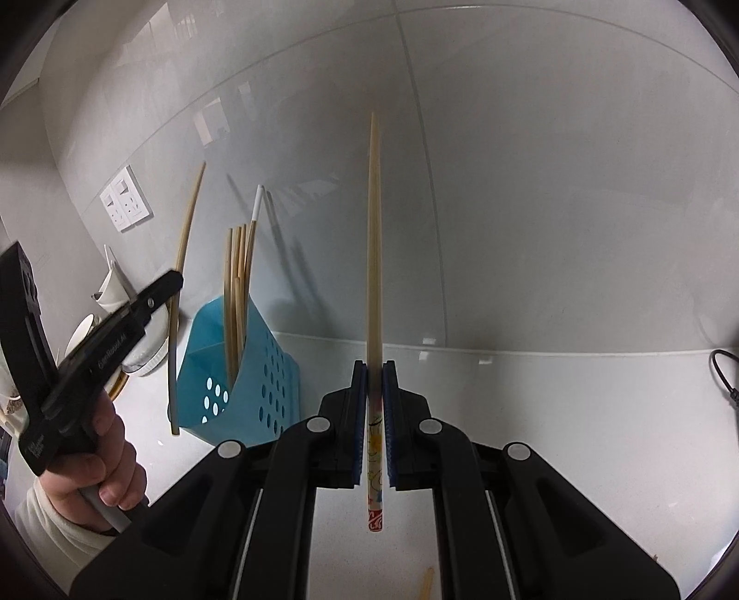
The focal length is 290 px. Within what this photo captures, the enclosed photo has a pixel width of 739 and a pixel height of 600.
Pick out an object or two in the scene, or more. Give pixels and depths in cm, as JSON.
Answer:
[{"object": "standing chopsticks", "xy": [237, 273], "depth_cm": 21.9}, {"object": "blue holder", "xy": [259, 369], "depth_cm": 24.2}]

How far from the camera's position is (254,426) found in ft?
0.684

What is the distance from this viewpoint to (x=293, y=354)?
376mm

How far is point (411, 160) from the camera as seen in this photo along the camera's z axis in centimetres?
18.6

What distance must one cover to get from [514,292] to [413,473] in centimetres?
22.0

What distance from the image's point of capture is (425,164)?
0.185 meters

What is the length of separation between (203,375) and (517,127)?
35.4 cm

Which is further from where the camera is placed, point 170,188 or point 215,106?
point 170,188

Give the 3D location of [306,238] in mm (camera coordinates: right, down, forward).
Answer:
(-67, -61, 265)

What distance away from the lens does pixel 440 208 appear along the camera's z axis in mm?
207

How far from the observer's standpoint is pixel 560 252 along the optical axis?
0.198 metres

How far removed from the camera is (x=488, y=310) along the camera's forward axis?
267 mm

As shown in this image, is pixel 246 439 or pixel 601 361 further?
pixel 601 361

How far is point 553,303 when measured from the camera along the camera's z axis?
9.29 inches

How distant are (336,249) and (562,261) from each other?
0.680 feet

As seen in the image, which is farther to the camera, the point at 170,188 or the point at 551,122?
the point at 170,188

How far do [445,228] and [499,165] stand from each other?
69mm

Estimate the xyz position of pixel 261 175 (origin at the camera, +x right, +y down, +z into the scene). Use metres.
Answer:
(-0.104, -0.114, 0.225)
